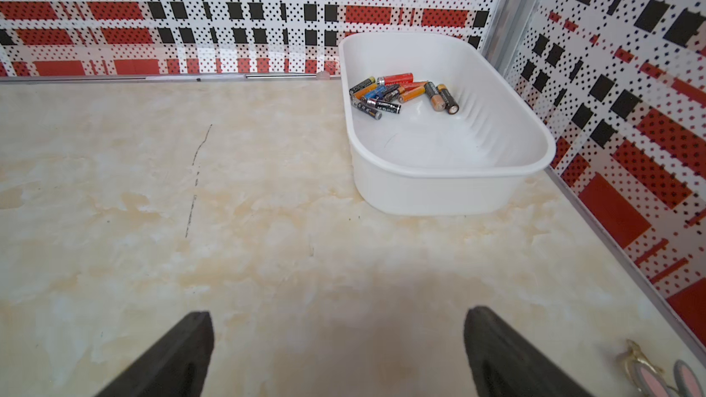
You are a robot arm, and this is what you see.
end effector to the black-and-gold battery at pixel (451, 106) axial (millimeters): 292
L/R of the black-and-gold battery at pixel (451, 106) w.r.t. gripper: right
